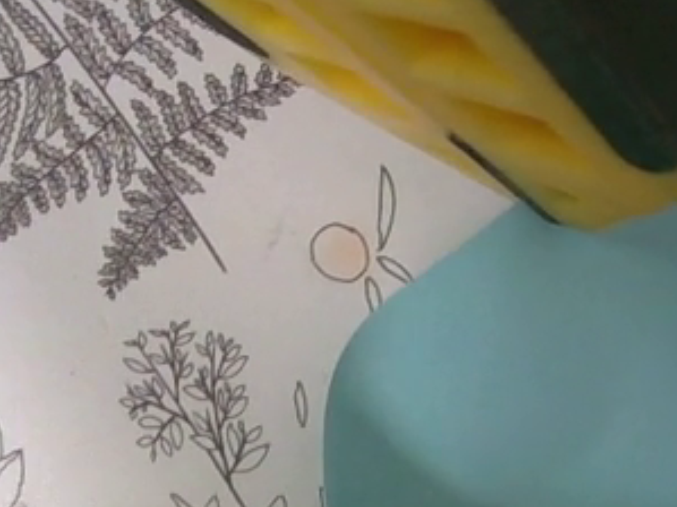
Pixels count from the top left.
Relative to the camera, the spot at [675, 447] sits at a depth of 12 cm.
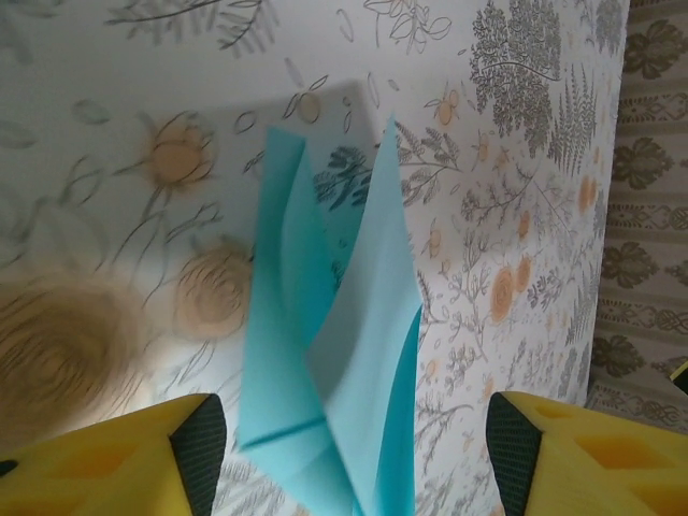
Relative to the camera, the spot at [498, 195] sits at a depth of 26 cm.
